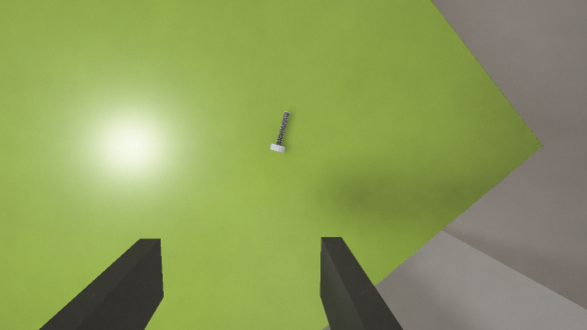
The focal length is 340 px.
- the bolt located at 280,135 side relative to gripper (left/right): Right.
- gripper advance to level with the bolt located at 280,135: 16 cm.
